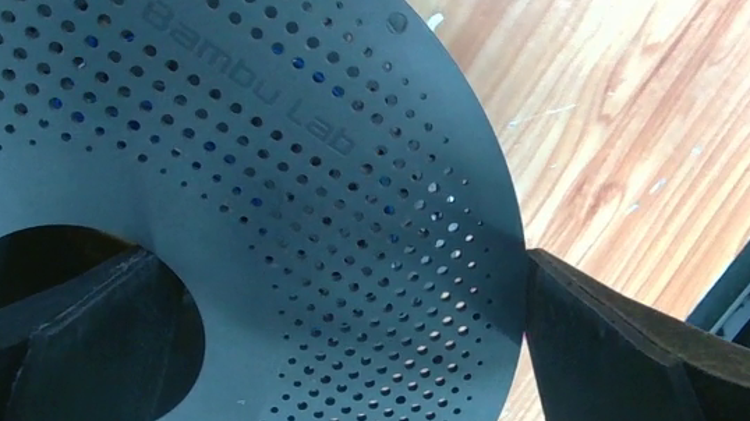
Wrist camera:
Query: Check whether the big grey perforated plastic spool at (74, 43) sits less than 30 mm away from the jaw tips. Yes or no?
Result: no
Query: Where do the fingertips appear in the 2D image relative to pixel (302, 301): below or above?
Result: above
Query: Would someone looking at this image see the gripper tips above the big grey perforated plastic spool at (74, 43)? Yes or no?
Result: no
